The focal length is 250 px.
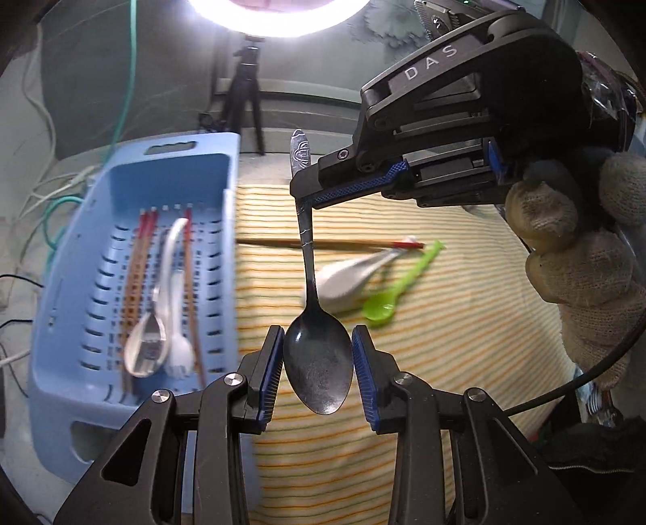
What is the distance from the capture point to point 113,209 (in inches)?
8.78

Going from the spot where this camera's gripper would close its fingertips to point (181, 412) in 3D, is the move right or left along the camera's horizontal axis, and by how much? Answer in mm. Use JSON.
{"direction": "left", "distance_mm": 44}

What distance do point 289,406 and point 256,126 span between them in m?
0.39

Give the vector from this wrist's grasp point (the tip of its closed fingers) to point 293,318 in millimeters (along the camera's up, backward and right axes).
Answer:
(-6, -70, -21)

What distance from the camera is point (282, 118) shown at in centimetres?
38.2

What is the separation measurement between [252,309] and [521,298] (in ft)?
1.22

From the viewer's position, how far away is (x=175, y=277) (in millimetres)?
215

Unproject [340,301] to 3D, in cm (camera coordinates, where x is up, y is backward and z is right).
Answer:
(-2.8, -20.6, 1.8)

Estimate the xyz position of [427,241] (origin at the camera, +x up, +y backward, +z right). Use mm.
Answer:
(36, -302, 143)

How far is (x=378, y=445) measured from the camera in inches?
5.75

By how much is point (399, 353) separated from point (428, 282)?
9.7 centimetres

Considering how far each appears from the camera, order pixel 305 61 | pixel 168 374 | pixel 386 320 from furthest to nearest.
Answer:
1. pixel 305 61
2. pixel 386 320
3. pixel 168 374

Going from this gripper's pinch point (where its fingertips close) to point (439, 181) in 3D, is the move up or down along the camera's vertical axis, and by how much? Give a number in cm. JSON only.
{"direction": "up", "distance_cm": 8.2}

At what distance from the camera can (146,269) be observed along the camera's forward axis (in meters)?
0.22

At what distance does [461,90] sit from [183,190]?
30.2 centimetres

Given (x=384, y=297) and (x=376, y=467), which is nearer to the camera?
(x=376, y=467)

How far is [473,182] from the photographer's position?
0.358 feet

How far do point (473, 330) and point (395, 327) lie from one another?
102 millimetres

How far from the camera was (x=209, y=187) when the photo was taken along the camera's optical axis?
0.890ft

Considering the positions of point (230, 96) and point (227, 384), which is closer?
point (227, 384)

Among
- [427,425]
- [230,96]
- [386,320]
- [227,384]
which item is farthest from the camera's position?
[230,96]

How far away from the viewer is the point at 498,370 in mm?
202

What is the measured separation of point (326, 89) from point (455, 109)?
446 millimetres

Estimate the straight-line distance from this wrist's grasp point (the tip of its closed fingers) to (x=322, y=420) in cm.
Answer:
7.6

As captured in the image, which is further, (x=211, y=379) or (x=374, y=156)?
(x=211, y=379)

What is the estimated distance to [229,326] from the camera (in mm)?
138

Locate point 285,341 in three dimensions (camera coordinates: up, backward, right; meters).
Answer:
(-0.034, -0.111, -0.016)
